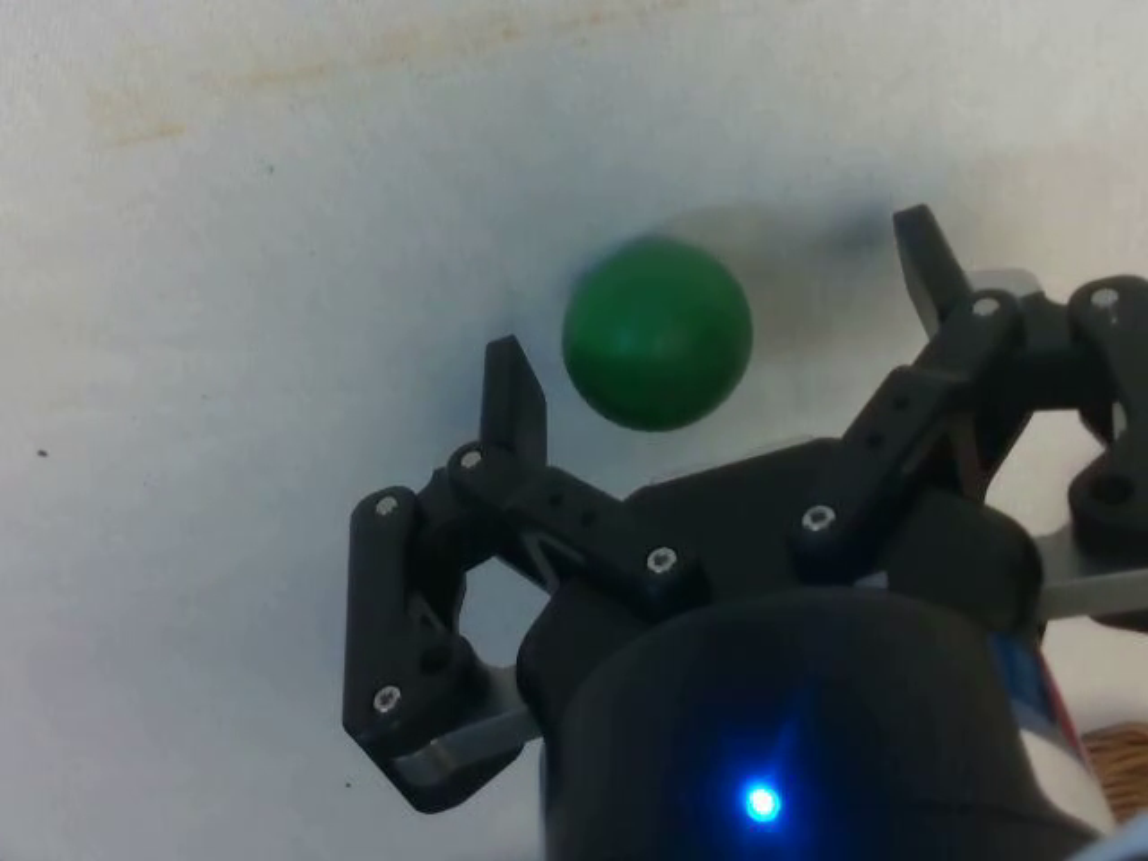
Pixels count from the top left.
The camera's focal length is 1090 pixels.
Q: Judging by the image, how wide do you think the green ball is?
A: Around 0.042 metres.
